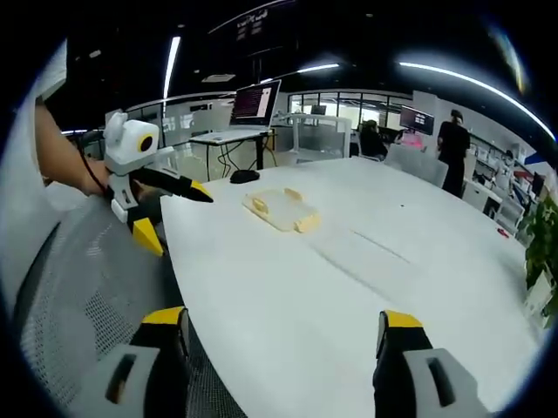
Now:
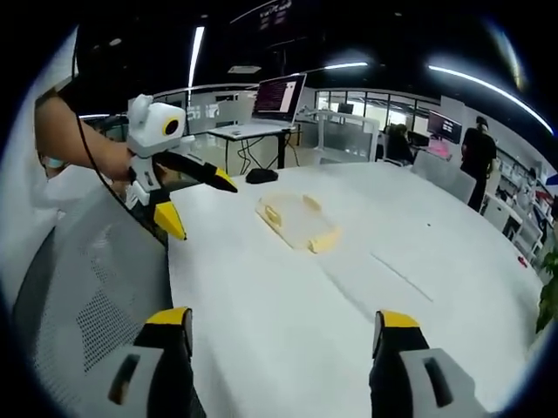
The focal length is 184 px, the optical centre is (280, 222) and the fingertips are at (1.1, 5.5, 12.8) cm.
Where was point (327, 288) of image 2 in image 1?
[315, 259]
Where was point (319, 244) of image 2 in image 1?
[304, 225]
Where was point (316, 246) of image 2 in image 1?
[301, 227]
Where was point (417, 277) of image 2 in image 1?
[397, 246]
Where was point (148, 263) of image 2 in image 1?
[142, 264]
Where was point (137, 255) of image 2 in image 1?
[130, 259]
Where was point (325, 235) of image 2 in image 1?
[309, 218]
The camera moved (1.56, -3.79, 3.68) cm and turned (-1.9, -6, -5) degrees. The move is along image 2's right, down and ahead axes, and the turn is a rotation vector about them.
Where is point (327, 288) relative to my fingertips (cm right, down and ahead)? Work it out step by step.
In image 1: (315, 259)
Lens distortion: too large to triangulate
Depth by eye: about 24.2 cm
Right of the camera: about 6.6 cm
Down from the camera: about 9.4 cm
Offset = (right, down, depth) - fingertips = (6.6, 9.4, 24.2) - (1.1, 5.5, 12.8) = (5.5, 3.9, 11.4) cm
Would the fingertips close on that exact spot? no
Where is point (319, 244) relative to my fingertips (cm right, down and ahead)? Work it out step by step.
In image 1: (304, 225)
Lens distortion: small
Corrected for the turn = (304, 225) rotated by (1.9, 6, 5) degrees = (324, 222)
Parallax in y = 222 - 244 = -22 px
Pixels from centre = 222 - 222 = 0 px
Depth = (focal length * move down - pixels from centre * move ahead) / parallax = (184 * (-3.79) - 0 * 3.68) / (-22) = (-697.36 - 0) / (-22) = -697.36 / (-22) = 31.7 cm
Right of the camera: about 6.9 cm
Down from the camera: about 3.8 cm
Offset = (right, down, depth) - fingertips = (6.9, 3.8, 31.7) - (1.1, 5.5, 12.8) = (5.8, -1.7, 18.9) cm
Would the fingertips close on that exact spot? no
